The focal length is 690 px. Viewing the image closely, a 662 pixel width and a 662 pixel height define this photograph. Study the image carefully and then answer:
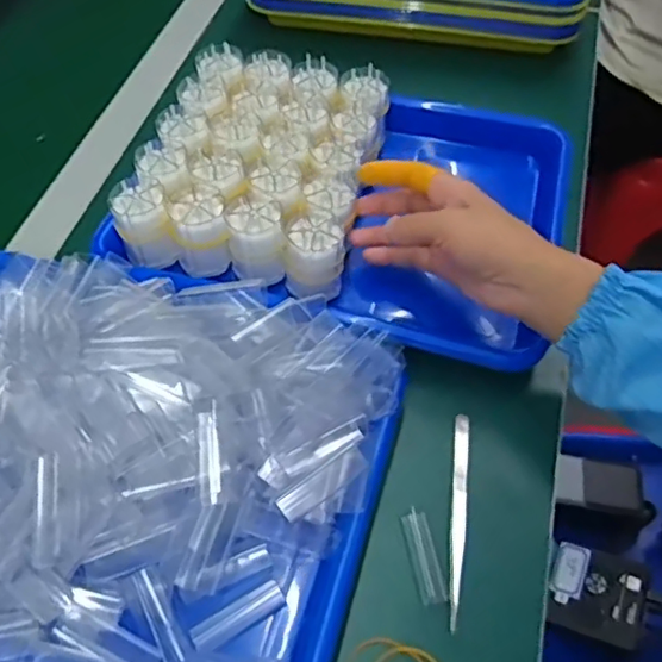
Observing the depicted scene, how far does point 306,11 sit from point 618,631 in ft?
2.186

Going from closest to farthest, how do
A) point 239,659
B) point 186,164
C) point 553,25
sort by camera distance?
point 239,659 < point 186,164 < point 553,25

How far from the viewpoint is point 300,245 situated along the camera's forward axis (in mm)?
460

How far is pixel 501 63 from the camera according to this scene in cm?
73.6

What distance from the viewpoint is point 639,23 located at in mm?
953

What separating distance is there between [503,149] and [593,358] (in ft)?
0.870

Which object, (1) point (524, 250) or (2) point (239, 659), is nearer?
(2) point (239, 659)

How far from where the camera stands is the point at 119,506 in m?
0.379

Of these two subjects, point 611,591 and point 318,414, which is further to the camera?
point 611,591

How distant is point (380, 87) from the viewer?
56.2 cm

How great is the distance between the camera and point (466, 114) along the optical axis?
1.968 feet

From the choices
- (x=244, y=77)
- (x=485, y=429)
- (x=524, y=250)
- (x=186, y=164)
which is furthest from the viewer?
(x=244, y=77)

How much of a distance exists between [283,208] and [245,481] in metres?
0.193

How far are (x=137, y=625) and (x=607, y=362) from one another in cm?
29.9

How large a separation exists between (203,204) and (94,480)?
0.200 meters

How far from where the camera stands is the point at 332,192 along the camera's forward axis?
0.490 metres

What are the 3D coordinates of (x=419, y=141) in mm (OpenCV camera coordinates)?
(81, -173, 624)

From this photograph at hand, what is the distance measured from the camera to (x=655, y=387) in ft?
1.259

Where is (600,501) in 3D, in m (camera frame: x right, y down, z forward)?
(0.261, 0.166, 0.665)

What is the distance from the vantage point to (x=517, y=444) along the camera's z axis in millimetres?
447

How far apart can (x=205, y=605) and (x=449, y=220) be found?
0.269m

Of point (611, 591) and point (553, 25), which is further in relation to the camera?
point (553, 25)

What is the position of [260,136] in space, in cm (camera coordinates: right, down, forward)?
(-5.4, -14.9, 52.4)
